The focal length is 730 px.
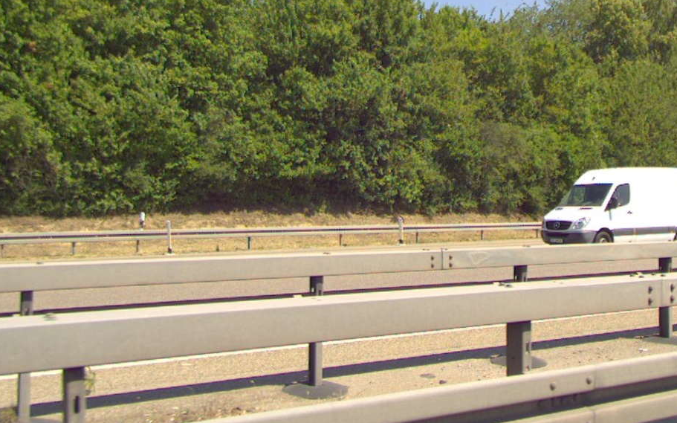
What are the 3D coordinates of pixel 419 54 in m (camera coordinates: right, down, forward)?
(4.33, -8.04, 38.43)

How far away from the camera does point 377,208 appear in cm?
3565

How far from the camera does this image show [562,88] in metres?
45.6

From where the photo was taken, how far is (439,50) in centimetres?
4053

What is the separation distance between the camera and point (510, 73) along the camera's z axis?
142ft

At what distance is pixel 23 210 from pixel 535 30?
3363cm

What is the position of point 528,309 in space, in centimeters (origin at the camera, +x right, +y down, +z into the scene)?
(91, 45, 345)

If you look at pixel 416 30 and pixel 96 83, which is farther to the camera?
pixel 416 30

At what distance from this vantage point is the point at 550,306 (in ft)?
11.5

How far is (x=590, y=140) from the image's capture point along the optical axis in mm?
45806

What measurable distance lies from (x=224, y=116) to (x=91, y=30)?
21.3 ft

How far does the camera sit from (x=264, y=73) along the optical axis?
3257cm

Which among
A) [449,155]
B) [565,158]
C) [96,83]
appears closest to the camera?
[96,83]

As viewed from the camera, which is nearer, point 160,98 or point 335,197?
point 160,98

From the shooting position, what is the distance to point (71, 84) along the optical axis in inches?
1104

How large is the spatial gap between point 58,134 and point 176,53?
6190mm

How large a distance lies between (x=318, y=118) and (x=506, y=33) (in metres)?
18.1

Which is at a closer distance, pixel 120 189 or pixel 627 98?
pixel 120 189

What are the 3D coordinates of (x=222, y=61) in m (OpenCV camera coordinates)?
(-5.29, -6.64, 33.63)

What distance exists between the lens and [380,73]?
33.2 m

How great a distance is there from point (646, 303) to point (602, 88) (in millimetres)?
48970

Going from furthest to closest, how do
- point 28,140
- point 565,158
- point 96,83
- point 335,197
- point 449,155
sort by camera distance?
1. point 565,158
2. point 449,155
3. point 335,197
4. point 96,83
5. point 28,140

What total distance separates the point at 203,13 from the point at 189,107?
15.1 ft
